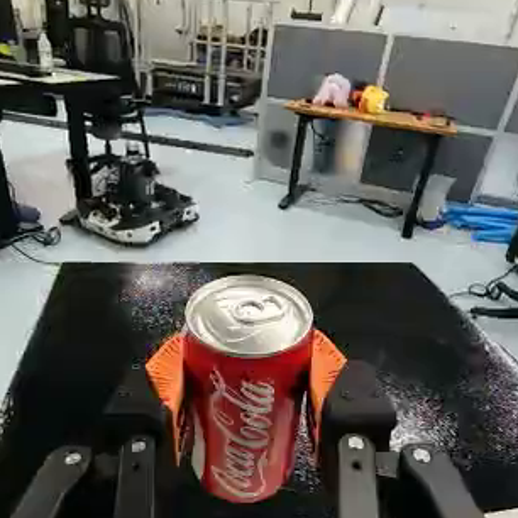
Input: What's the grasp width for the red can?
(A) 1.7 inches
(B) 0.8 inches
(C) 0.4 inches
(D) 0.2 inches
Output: A
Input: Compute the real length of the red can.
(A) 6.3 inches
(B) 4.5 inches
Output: B
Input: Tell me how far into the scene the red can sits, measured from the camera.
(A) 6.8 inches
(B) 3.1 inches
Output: A
